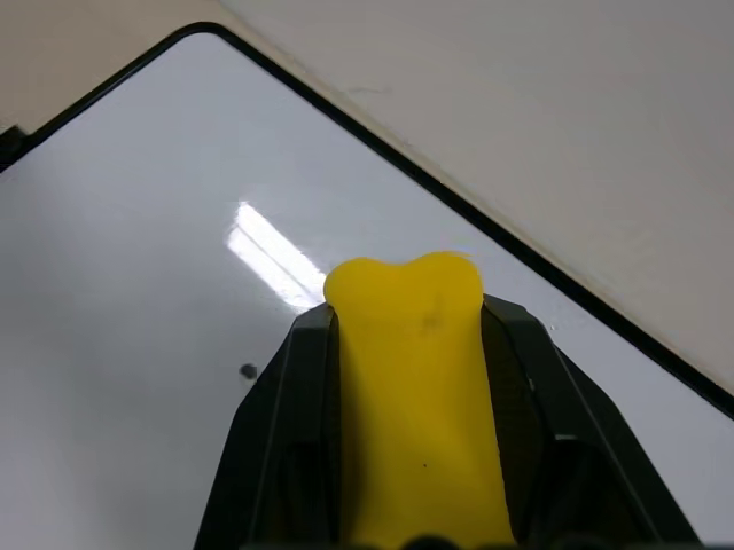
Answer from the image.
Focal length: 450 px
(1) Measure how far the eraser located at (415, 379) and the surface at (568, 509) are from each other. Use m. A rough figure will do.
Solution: Approx. 0.03 meters.
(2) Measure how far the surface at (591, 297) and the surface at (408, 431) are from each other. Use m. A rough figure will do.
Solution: Approx. 0.08 meters.
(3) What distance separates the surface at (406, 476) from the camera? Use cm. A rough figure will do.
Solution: Approx. 8 centimeters.
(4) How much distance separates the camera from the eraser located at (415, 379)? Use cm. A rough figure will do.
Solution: Approx. 9 centimeters.
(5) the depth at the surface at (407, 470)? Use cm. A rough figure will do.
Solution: Approx. 8 centimeters.
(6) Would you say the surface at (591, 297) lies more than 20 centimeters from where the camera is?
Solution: No.
